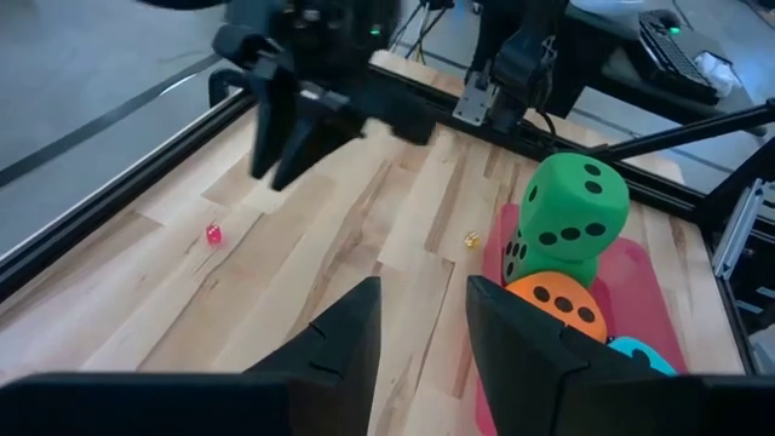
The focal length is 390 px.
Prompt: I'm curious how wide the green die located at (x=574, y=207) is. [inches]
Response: 3.5

